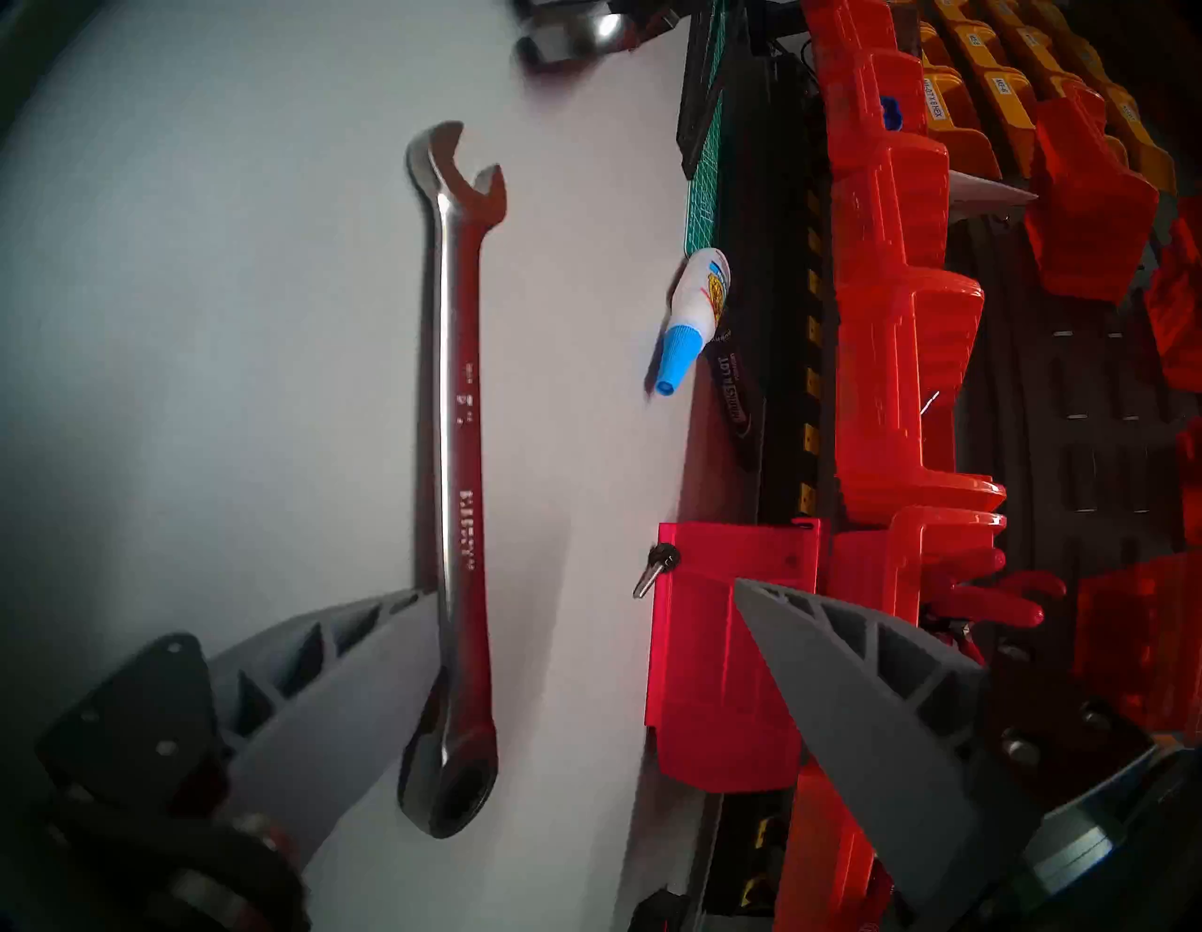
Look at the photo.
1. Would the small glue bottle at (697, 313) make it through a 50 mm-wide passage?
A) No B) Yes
B
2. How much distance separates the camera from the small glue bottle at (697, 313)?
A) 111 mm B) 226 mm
B
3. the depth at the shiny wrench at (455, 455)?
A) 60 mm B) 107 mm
B
